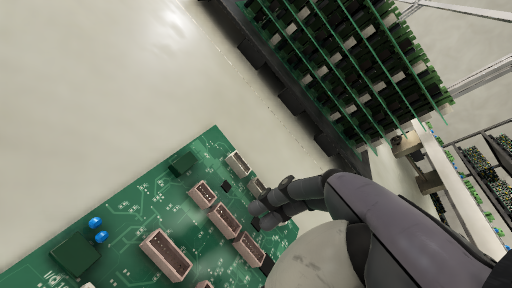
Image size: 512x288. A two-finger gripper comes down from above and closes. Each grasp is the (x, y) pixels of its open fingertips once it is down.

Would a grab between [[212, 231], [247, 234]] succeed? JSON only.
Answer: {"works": false, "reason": "slips"}

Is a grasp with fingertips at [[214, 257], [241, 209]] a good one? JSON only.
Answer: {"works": true}

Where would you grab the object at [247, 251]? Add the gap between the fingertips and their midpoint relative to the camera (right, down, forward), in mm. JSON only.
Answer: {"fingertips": [[213, 244], [236, 210]], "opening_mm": 34, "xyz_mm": [-22, 59, 167]}

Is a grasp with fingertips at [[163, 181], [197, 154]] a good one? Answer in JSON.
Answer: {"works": true}

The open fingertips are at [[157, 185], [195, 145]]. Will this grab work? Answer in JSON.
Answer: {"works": true}

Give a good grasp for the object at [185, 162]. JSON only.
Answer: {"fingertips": [[162, 193], [197, 143]]}

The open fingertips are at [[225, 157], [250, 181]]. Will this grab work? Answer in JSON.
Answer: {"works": false, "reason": "blocked"}

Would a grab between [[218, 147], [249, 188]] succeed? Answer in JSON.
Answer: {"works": false, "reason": "blocked"}

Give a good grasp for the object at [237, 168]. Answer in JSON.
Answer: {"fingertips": [[226, 176], [243, 156]]}

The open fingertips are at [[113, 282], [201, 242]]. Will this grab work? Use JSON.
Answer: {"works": true}

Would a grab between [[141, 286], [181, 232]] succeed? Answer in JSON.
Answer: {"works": true}

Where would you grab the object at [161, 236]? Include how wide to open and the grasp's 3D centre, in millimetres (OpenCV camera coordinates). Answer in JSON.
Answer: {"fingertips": [[139, 284], [182, 233]], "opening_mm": 34, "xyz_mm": [-51, 62, 128]}

